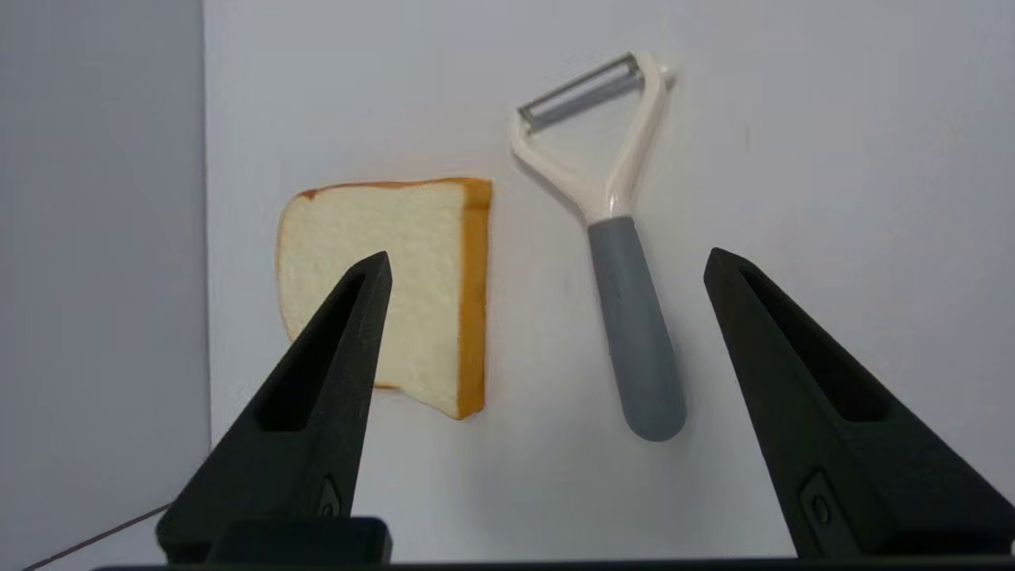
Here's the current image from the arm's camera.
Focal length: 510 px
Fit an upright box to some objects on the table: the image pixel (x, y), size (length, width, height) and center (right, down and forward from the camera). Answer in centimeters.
white and gray peeler: [641, 350]; [14.6, 6.5, 1.9]; [4.8, -1.7, 19.5] cm
bread slice: [433, 233]; [13.1, 10.7, 2.2]; [-6.7, -0.1, 26.9] cm

